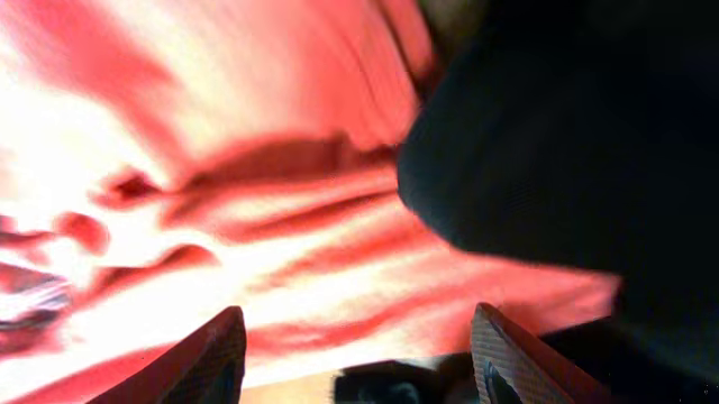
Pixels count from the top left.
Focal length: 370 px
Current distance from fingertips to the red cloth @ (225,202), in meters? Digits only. 0.091
